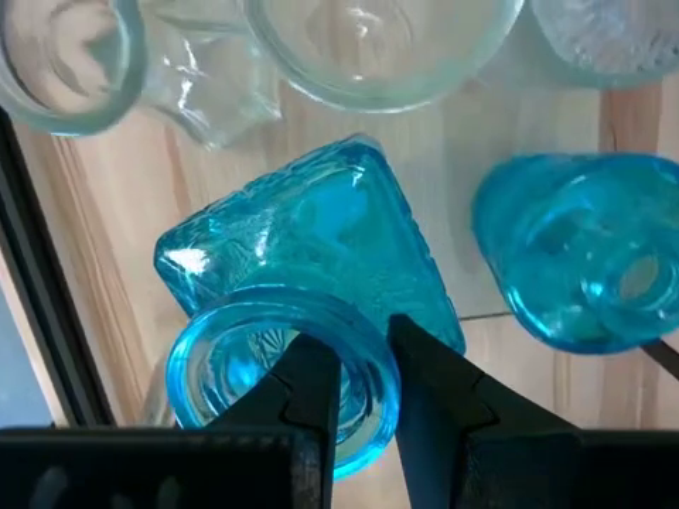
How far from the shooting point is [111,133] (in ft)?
0.845

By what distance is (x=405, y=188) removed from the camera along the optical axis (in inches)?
8.77

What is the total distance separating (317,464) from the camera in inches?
2.10

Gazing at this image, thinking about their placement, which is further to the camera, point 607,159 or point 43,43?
point 607,159

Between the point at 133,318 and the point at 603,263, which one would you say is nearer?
the point at 603,263

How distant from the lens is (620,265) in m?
0.138

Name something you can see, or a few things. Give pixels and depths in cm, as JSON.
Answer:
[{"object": "square blue vase", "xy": [293, 255], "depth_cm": 10.7}]

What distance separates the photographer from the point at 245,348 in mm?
99

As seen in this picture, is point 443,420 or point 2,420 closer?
point 443,420

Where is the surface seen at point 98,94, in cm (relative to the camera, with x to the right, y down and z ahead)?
(-4.9, -3.2, 9.1)

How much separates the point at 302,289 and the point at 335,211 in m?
0.022

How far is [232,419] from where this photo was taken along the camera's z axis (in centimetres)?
6.0

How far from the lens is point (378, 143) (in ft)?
0.706

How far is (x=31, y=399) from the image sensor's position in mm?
1345

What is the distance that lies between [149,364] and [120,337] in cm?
2.6

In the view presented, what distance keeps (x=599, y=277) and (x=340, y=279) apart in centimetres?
8.4

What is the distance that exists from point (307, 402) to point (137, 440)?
0.034 metres

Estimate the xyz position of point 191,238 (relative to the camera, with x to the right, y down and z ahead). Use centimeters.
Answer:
(-3.7, -0.4, 11.4)
